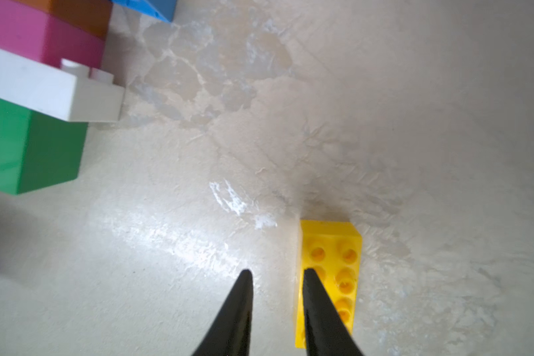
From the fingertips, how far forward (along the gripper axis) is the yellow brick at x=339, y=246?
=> 2.4 cm.
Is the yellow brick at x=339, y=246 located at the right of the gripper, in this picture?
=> Yes.
